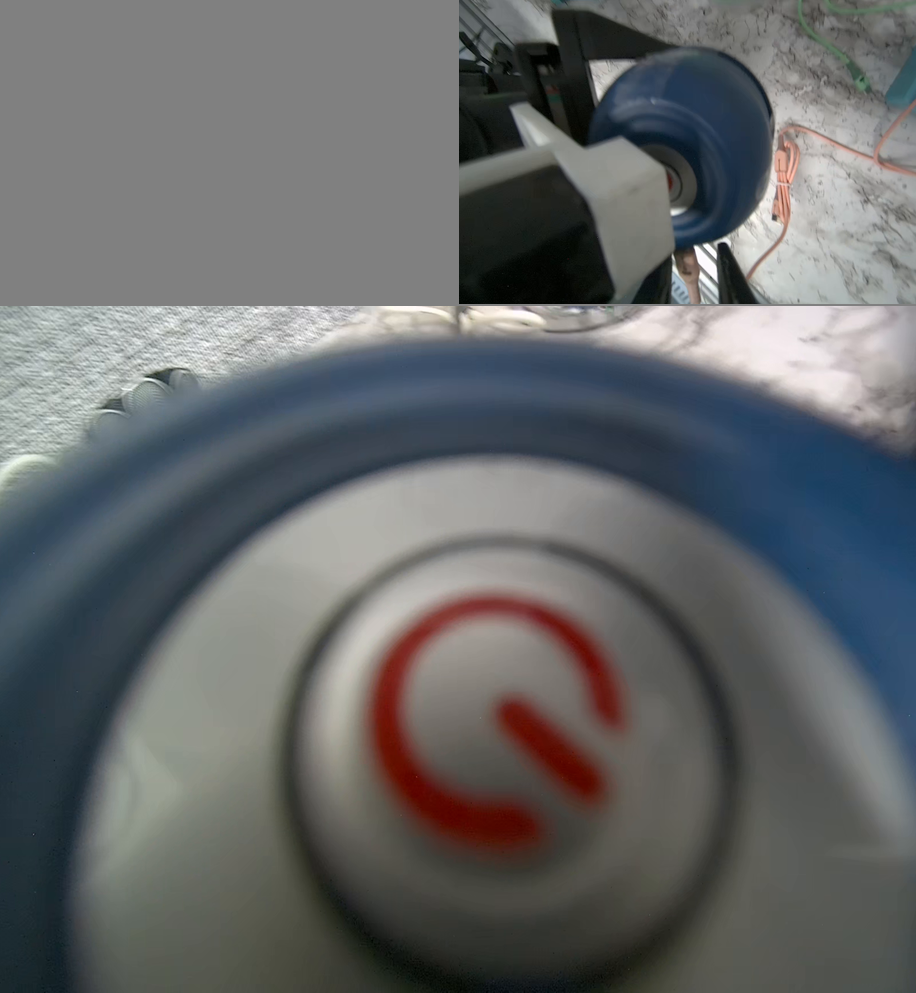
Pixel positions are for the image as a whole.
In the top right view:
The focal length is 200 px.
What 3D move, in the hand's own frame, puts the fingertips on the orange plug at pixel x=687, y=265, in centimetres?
left 0.4 cm, down 0.3 cm, back 0.2 cm
